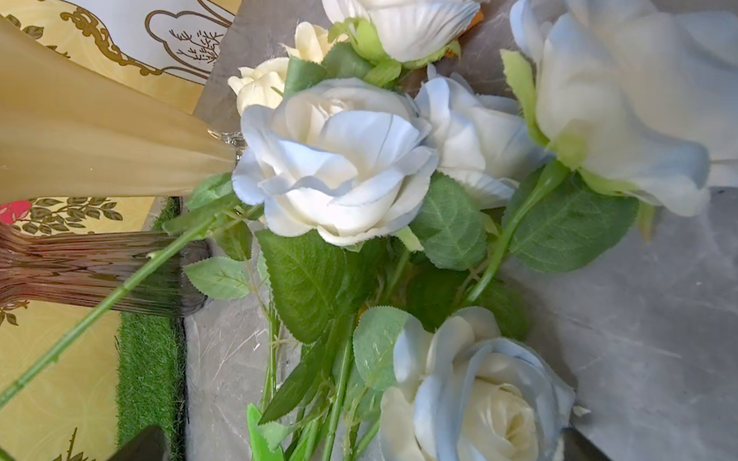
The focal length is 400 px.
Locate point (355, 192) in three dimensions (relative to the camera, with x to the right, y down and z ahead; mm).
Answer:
(-5, -13, 140)

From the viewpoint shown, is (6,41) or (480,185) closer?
(480,185)

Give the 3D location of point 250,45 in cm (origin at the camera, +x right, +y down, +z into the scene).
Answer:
(-14.2, -20.7, 46.8)

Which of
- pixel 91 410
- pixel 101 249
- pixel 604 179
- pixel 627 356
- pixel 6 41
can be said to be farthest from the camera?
pixel 91 410

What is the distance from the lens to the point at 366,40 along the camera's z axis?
178 mm

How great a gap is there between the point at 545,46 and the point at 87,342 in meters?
0.919

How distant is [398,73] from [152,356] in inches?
21.61

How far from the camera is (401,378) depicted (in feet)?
0.544

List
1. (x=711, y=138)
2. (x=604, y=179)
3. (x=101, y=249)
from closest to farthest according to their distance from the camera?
(x=711, y=138), (x=604, y=179), (x=101, y=249)

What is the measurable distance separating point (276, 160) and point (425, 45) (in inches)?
3.79

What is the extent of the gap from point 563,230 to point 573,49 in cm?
6.4

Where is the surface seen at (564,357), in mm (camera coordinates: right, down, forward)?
(83, 50, 176)

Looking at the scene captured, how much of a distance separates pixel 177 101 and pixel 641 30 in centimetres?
65.2

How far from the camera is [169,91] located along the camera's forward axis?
0.606 m

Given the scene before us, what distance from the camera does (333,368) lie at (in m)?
0.225

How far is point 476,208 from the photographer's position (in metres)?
0.179

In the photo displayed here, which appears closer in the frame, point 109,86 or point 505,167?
point 505,167

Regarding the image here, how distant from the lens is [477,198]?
0.180 metres

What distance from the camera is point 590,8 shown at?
12.3cm

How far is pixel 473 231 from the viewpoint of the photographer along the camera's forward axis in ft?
0.591

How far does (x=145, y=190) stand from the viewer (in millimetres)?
332

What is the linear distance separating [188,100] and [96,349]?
1.651ft
